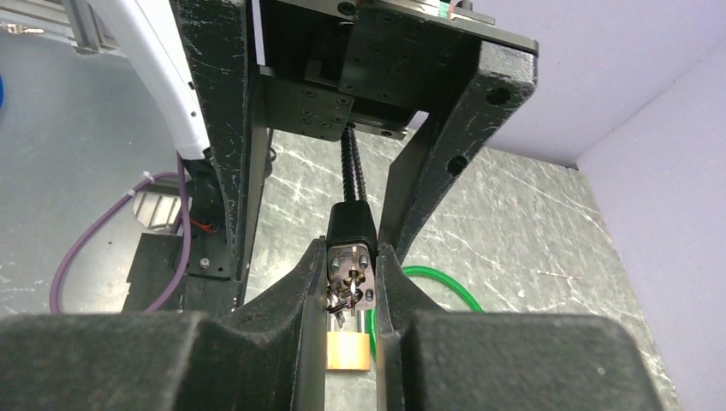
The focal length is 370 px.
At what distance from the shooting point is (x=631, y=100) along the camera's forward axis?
739 millimetres

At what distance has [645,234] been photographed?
70.5 centimetres

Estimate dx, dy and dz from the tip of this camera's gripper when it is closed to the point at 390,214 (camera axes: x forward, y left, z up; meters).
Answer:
(0.026, -0.016, 0.014)

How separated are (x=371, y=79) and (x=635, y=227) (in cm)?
79.5

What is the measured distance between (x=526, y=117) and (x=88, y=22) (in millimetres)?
790

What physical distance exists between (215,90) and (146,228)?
425 millimetres

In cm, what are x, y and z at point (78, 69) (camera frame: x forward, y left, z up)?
(55.7, 44.2, 20.3)

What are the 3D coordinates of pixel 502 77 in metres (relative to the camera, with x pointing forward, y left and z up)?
(0.112, -0.040, 0.038)

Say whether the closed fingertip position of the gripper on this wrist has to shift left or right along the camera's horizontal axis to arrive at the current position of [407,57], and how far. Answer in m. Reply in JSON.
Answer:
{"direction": "right", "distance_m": 0.019}

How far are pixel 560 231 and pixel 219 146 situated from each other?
2.425 feet

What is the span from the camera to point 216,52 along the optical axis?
0.358ft

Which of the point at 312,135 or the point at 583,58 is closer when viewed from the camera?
the point at 312,135

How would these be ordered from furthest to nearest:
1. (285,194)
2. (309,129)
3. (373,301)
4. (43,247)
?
1. (285,194)
2. (43,247)
3. (309,129)
4. (373,301)

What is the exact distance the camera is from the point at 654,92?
724 millimetres

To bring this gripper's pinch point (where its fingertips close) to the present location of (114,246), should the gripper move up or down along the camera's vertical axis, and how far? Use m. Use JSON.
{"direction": "down", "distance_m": 0.032}

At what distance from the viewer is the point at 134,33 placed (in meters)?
0.319

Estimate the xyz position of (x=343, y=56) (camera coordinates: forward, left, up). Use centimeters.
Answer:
(14.6, 1.0, 5.8)

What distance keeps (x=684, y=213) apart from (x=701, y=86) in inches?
9.02

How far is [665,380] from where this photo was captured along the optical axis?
616mm

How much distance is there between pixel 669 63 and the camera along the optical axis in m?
0.668

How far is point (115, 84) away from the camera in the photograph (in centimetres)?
56.5

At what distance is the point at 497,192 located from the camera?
73.0cm

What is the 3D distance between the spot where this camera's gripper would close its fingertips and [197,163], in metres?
0.304

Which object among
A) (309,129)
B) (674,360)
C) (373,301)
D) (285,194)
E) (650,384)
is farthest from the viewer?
(674,360)

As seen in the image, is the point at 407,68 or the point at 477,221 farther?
the point at 477,221

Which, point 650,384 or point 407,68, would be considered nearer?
point 650,384

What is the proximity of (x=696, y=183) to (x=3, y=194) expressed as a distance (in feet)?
3.348
